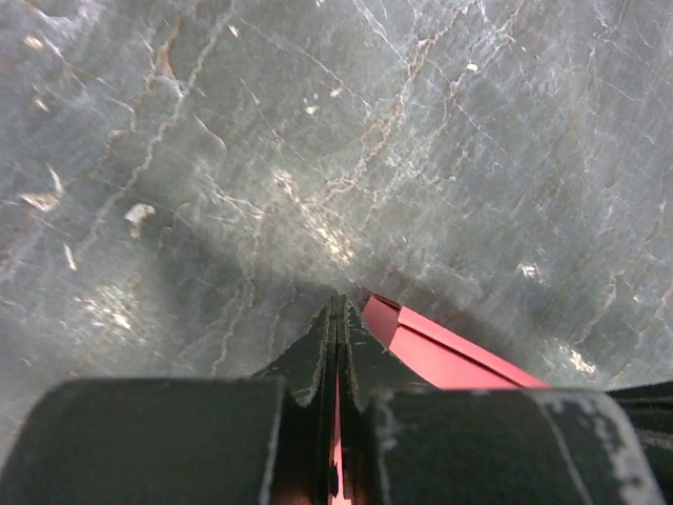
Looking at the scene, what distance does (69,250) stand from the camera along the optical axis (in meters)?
0.120

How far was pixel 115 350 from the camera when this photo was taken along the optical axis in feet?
0.424

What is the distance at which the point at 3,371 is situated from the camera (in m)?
0.119

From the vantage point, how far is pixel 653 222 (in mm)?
208

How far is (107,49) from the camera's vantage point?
0.115 m

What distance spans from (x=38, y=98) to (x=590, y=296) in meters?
0.232

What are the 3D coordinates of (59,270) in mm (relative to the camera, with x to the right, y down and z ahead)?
(-84, 5, 120)

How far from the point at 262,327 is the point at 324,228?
41 mm

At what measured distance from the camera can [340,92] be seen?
141mm

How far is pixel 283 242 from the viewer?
0.467 feet

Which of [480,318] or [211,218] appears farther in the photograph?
[480,318]

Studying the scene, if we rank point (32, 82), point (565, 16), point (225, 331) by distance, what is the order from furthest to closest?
point (565, 16)
point (225, 331)
point (32, 82)

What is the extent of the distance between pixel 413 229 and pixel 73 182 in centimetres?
11.4

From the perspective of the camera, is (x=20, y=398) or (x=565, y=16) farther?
(x=565, y=16)

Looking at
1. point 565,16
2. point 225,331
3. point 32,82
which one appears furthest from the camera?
point 565,16

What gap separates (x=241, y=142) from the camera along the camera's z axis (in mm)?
132

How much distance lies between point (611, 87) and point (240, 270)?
7.10 inches

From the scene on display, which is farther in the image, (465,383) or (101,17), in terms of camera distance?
(465,383)

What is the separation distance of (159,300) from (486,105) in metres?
0.140

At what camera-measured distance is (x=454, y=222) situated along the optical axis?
0.166 meters

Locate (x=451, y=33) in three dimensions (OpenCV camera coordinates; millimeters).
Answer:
(40, -82, 151)

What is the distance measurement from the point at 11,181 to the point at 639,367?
291mm

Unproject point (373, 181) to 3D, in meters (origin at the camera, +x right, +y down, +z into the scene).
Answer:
(0.011, -0.026, 0.150)
